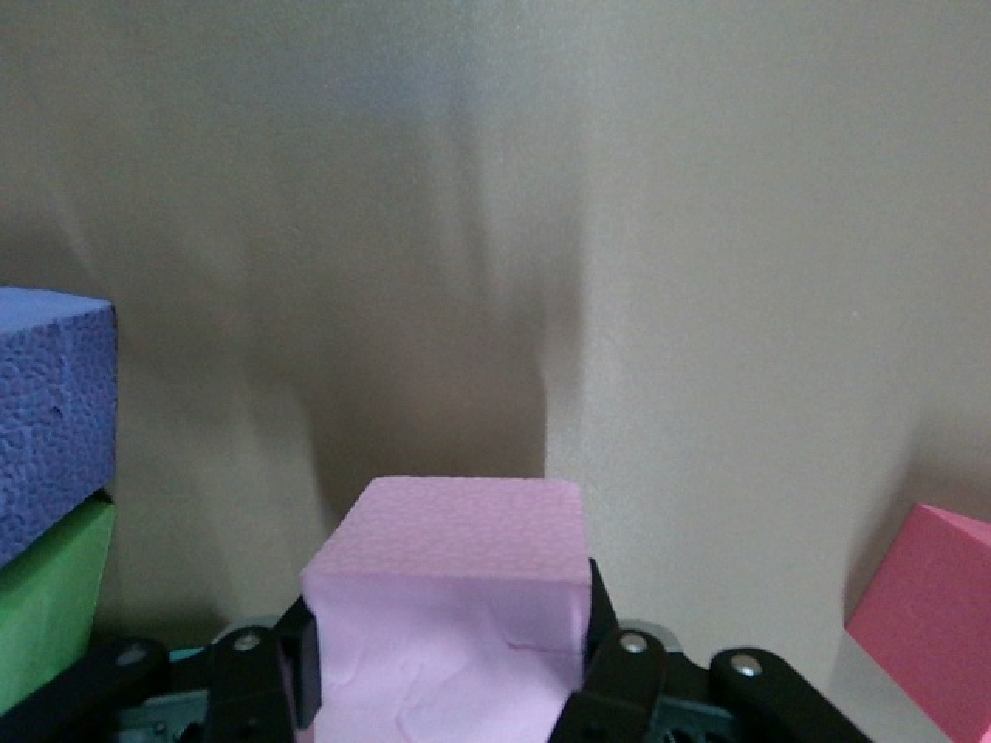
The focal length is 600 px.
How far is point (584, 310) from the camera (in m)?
0.19
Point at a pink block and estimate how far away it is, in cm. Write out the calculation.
Position in the image: (920, 619)
Endpoints: (918, 505), (918, 705)
Apparent span = 705 - 505 = 200 px
Actual span ≈ 6.7 cm
Distance from the camera = focal length · actual span / apparent span = 600 · 6.7 / 200 = 20.1 cm
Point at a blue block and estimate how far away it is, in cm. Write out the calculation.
Position in the image: (56, 336)
Endpoints: (58, 293), (58, 520)
Apparent span = 520 - 293 = 227 px
Actual span ≈ 6.3 cm
Distance from the camera = focal length · actual span / apparent span = 600 · 6.3 / 227 = 16.7 cm
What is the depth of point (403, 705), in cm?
12.5
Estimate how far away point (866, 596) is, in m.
0.23
